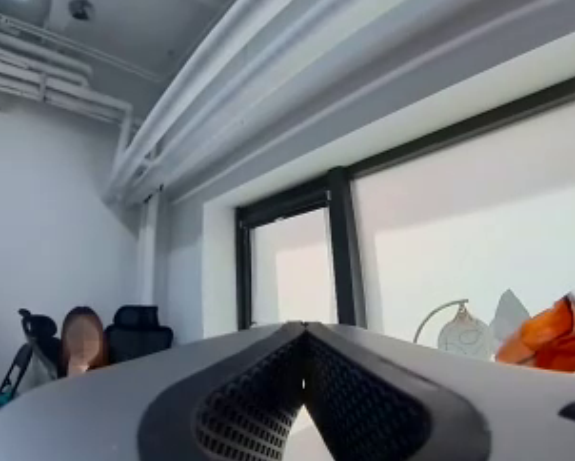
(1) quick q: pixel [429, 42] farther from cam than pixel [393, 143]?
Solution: no
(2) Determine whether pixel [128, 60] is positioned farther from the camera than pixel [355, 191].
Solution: yes
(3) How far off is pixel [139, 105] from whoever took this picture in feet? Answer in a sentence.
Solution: The range from the camera to pixel [139, 105] is 7.9ft.
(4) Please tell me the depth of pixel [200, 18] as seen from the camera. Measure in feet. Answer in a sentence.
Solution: Along the camera's viewing axis, pixel [200, 18] is 6.1ft out.
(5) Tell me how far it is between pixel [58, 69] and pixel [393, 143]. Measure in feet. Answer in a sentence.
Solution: Pixel [393, 143] lies at a distance from pixel [58, 69] of about 8.4ft.
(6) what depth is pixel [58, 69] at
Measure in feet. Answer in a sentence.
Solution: The camera sees pixel [58, 69] at a depth of 5.7ft.
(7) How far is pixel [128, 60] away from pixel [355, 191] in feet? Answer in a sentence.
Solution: The distance from pixel [128, 60] to pixel [355, 191] is 8.0ft.
